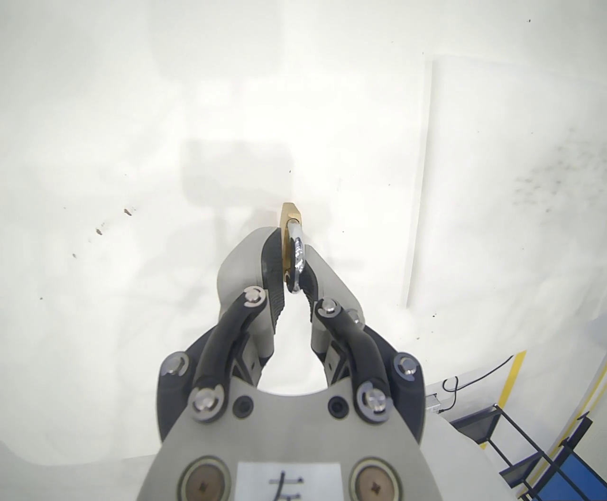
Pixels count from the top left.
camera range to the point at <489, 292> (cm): 22.6
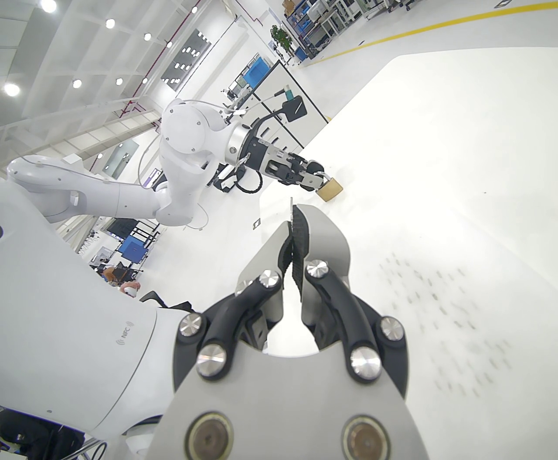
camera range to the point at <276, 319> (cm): 9.1
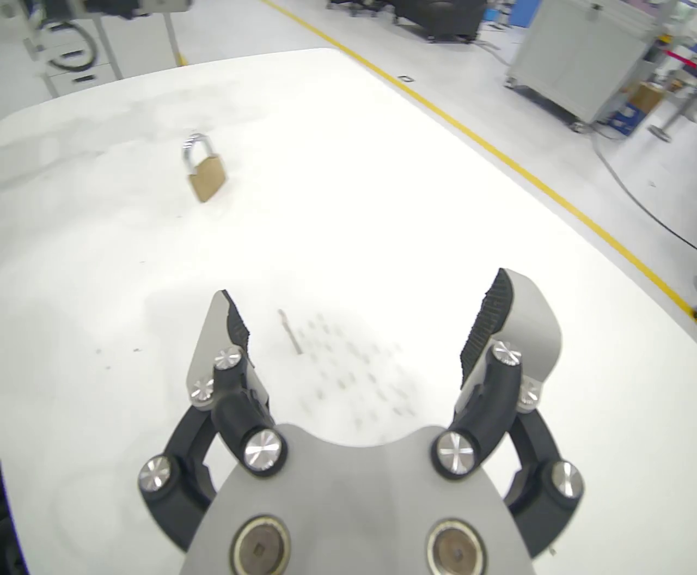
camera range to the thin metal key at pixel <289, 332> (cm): 21.6
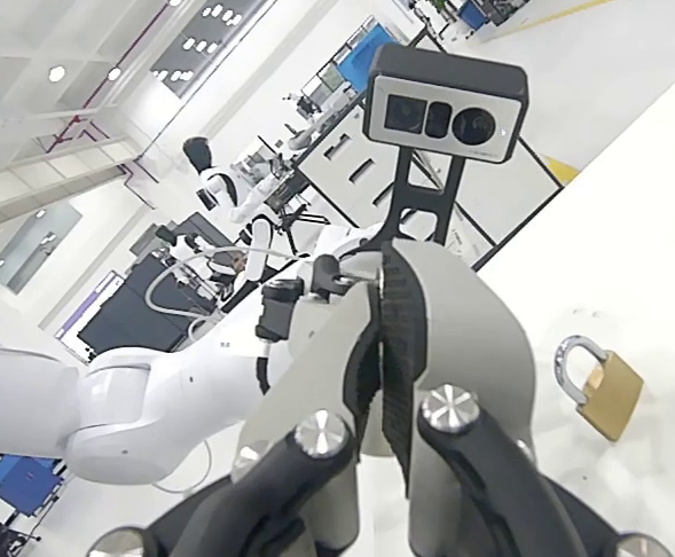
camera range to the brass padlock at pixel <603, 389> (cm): 31.8
